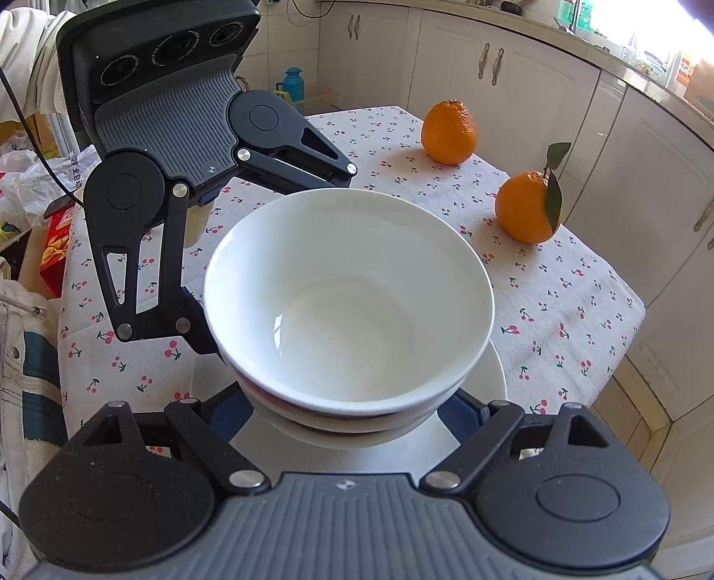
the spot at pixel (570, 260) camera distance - 13.1 inches
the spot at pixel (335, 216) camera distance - 5.9 inches
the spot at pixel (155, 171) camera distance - 5.0 inches
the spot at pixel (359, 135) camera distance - 18.2 inches
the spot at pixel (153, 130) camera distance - 4.9 inches
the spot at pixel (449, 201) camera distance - 14.6 inches
